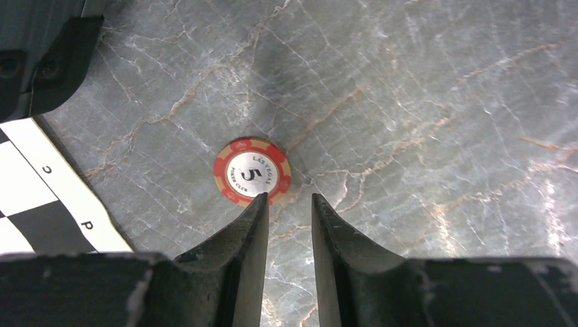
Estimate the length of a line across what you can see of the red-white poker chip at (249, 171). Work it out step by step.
Real size ≈ 3.9 cm
Edge pixels: (214, 175), (289, 168)
Apparent size = √((289 − 214)² + (175 − 168)²) = 75 px
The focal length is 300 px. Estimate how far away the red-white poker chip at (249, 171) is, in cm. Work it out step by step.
Depth = focal length × real size ÷ apparent size = 300 × 3.9 ÷ 75 = 15.6 cm
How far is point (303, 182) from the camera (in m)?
0.16
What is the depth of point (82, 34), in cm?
10.1
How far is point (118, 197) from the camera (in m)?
0.16
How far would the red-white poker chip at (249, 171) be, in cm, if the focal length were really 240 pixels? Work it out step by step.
Depth = focal length × real size ÷ apparent size = 240 × 3.9 ÷ 75 = 12.5 cm
